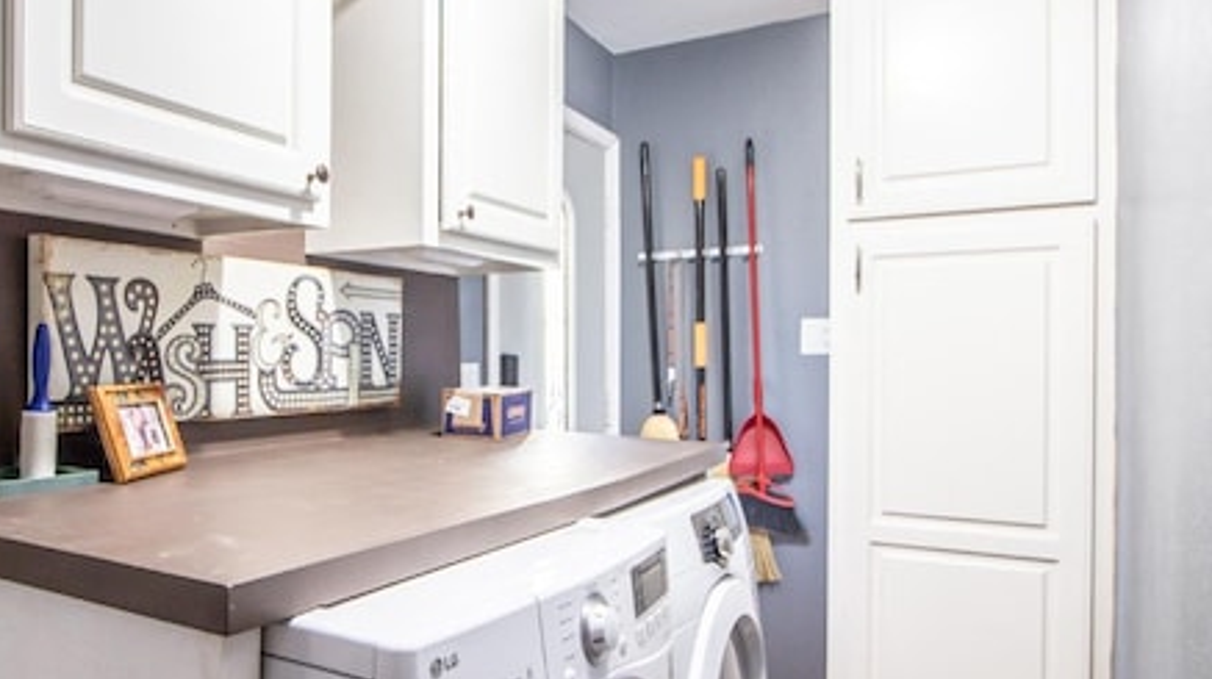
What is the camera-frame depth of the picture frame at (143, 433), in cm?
138.5
